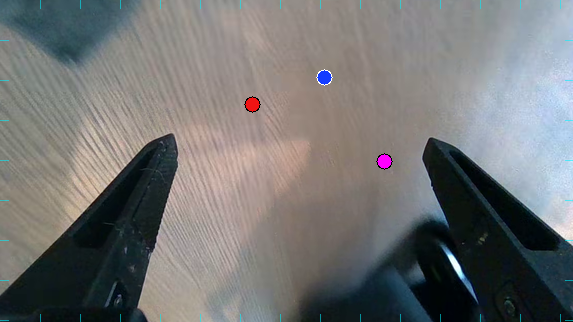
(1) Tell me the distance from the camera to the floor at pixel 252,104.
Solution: Roughly 28.2 cm
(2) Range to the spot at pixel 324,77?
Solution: Roughly 28.7 cm
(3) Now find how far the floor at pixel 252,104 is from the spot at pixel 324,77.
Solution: Roughly 6.5 cm
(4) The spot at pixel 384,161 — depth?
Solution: Roughly 38.7 cm
